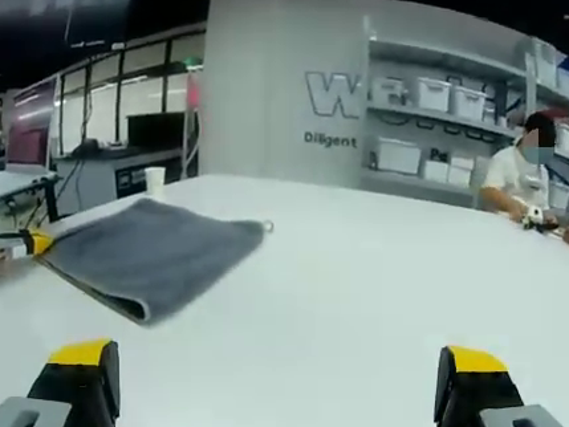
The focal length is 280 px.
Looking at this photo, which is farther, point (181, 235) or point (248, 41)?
point (248, 41)

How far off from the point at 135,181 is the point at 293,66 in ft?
6.376

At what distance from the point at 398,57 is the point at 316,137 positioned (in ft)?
3.935

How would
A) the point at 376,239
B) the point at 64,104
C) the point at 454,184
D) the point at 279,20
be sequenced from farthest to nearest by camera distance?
the point at 64,104 → the point at 279,20 → the point at 454,184 → the point at 376,239

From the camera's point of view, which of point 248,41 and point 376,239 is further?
point 248,41

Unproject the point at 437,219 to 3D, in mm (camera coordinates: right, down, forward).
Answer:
(500, 17, 822)

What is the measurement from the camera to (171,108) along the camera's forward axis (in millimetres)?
3615

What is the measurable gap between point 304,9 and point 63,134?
5112mm

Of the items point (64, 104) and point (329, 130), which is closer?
point (329, 130)

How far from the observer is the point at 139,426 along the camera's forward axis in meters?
0.154

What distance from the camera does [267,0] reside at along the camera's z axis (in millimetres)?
2378

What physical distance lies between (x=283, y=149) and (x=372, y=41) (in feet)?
4.776

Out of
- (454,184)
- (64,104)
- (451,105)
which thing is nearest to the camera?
(451,105)

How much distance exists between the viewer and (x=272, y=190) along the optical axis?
1.021 meters

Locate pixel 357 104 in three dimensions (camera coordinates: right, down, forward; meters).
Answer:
(0.744, -1.106, 2.618)

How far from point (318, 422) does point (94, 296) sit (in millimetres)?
324

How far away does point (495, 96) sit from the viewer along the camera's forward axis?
7.006 ft

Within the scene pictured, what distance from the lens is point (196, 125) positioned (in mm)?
2785

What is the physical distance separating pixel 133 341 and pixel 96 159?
90.49 inches

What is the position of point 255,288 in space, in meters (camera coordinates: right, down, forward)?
(-0.041, 0.107, 0.389)

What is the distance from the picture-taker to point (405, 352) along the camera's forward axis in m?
0.269

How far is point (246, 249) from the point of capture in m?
0.488

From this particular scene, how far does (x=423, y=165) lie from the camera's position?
2317mm
